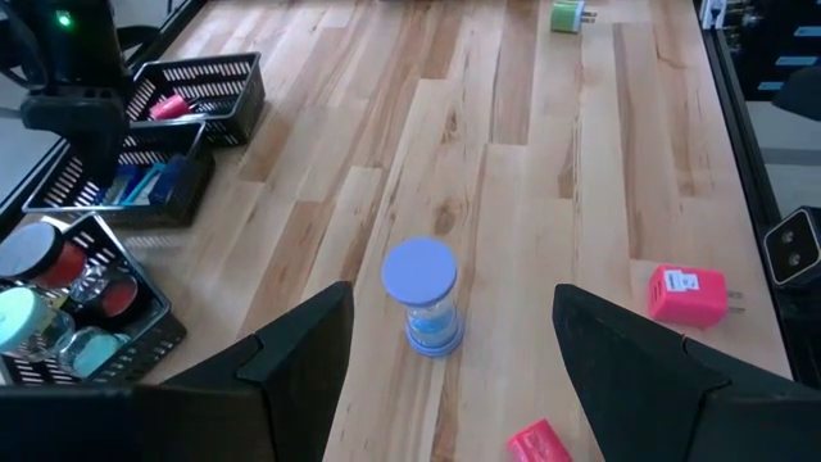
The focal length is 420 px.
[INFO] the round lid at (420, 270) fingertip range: 5.4 inches
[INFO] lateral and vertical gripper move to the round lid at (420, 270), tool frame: left by 0.3 inches; down by 1.9 inches
